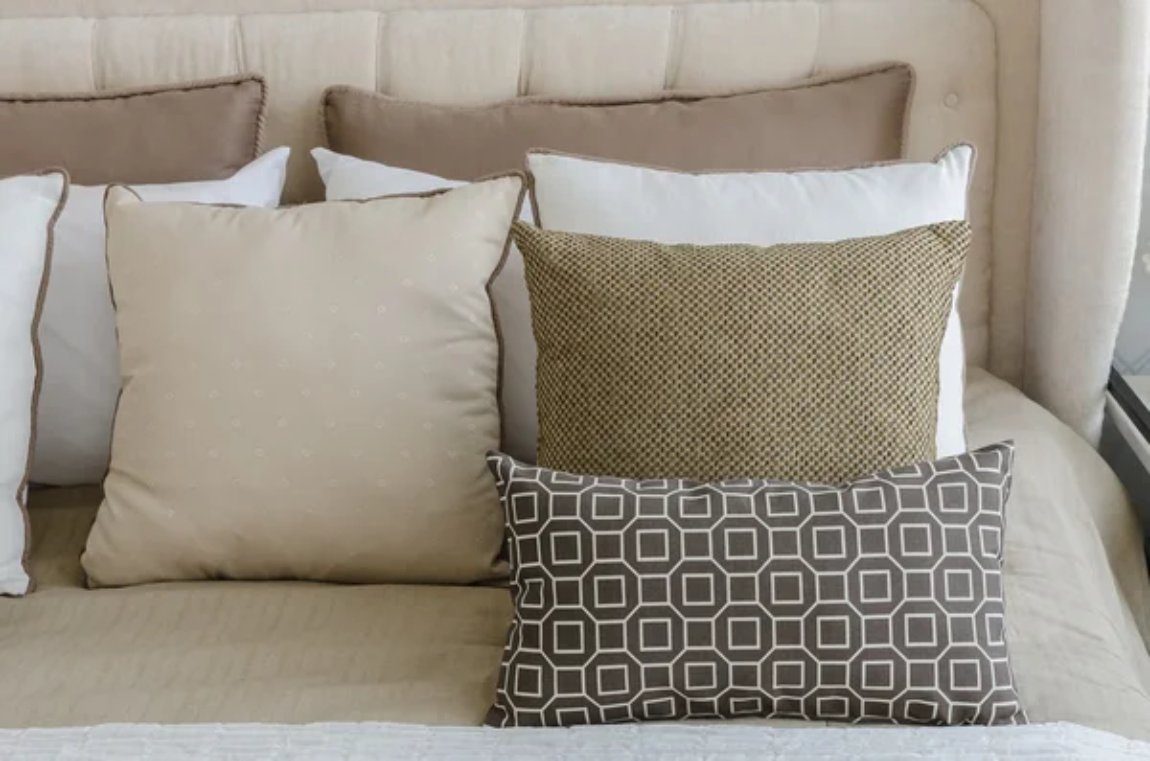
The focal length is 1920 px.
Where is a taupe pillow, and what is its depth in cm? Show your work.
Position in the image: (633, 127)
Edges: (328, 138), (903, 121)
Size in the image = √((903 − 328)² + (138 − 121)²) = 575 px
Real size ≈ 71.8 cm
Distance = focal length × real size ÷ size in the image = 1920 × 71.8 ÷ 575 = 239.7 cm
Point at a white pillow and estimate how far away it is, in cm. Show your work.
Position in the image: (769, 219)
Edges: (528, 165), (957, 292)
Size in the image = √((957 − 528)² + (292 − 165)²) = 447 px
Real size ≈ 50.2 cm
Distance = focal length × real size ÷ size in the image = 1920 × 50.2 ÷ 447 = 215.6 cm
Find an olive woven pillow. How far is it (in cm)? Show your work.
Position in the image: (740, 353)
Edges: (537, 365), (940, 345)
Size in the image = √((940 − 537)² + (365 − 345)²) = 403 px
Real size ≈ 41.0 cm
Distance = focal length × real size ÷ size in the image = 1920 × 41.0 ÷ 403 = 195.3 cm
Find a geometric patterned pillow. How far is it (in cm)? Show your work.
Position in the image: (759, 597)
Edges: (514, 600), (1001, 593)
Size in the image = √((1001 − 514)² + (600 − 593)²) = 487 px
Real size ≈ 46.8 cm
Distance = focal length × real size ÷ size in the image = 1920 × 46.8 ÷ 487 = 184.5 cm
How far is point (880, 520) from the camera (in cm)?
185.0
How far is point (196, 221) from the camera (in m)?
2.14
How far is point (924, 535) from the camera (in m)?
1.85
